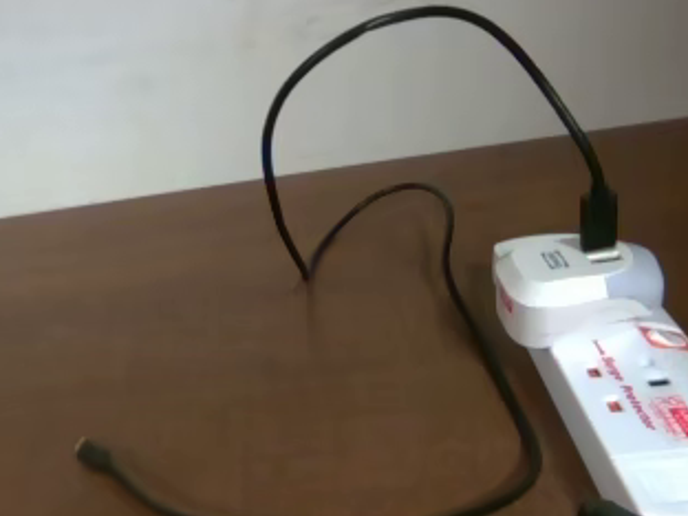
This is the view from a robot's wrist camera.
Camera distance of point <226, 170> (cm)? Just the number.
Answer:
62.9
How much distance separates the camera from point <318, 5> (cm)? Just the number.
Answer:
57.4
please estimate depth for point <552, 340>
Measure in cm. Just the number.
Answer:
35.6
How far into the scene is point <638, 82>, counting from the camera (cm)? Just the number.
Answer:
64.6
